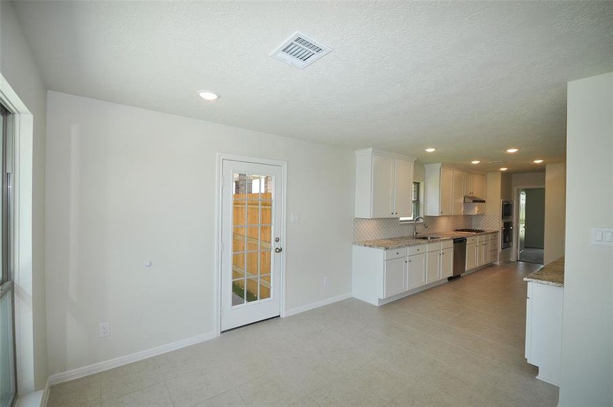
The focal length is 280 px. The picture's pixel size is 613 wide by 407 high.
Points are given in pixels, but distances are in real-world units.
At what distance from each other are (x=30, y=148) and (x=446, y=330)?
4338mm

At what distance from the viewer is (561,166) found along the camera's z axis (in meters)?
5.76

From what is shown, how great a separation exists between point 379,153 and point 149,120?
3.26m

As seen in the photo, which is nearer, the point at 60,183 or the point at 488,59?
the point at 488,59

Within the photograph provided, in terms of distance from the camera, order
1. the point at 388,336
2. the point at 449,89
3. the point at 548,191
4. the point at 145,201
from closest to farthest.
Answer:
the point at 449,89
the point at 145,201
the point at 388,336
the point at 548,191

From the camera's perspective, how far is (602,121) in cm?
182

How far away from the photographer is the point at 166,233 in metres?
2.83

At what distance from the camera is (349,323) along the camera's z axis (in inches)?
141

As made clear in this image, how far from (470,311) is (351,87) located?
146 inches

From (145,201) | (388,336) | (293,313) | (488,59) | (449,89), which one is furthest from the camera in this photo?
(293,313)

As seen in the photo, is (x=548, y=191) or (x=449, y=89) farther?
(x=548, y=191)

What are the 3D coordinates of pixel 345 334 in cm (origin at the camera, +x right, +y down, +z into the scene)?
(46, 155, 328)

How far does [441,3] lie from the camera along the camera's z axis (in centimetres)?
123

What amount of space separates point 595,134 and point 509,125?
4.21ft

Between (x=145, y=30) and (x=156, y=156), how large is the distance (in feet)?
5.09

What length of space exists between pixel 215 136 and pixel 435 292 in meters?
4.46

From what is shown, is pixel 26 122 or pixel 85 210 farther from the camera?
pixel 85 210

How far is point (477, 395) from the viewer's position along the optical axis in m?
2.22

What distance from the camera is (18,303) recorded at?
1.81 meters

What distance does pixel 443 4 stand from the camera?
1231 mm

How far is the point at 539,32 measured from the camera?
1.41 metres

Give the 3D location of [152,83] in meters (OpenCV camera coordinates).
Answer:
(-1.18, -0.92, 2.11)

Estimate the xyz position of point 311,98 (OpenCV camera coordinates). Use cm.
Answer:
(4, -90, 234)
